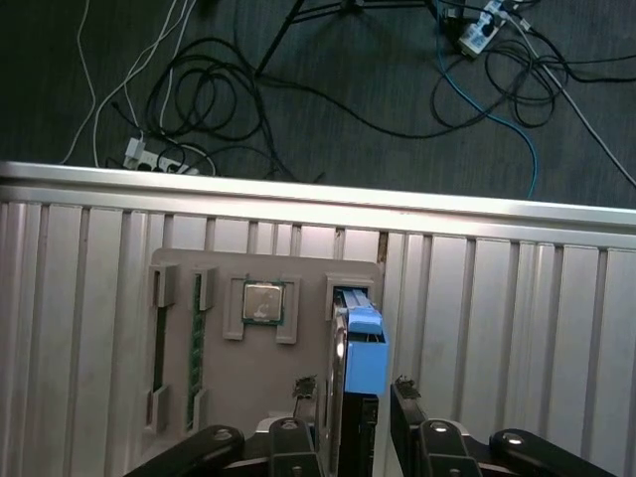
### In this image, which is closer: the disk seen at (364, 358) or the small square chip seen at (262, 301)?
disk

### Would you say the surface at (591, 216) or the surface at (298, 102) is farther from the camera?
surface at (298, 102)

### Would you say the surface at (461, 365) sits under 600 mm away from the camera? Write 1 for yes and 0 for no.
1

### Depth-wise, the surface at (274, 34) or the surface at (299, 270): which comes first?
surface at (299, 270)

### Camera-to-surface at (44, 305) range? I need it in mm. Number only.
366

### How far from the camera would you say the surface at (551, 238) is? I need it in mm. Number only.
351

